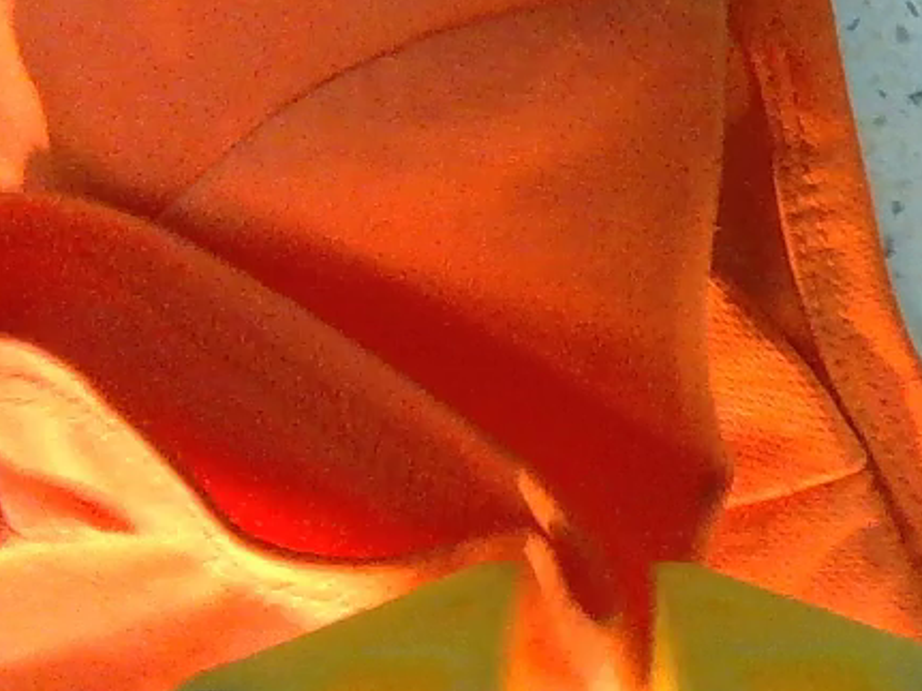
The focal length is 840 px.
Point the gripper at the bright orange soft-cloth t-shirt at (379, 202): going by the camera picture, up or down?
up
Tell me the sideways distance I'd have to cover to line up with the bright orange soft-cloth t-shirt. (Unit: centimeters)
left 3.2 cm
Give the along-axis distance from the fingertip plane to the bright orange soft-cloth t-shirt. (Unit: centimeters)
5.5 cm
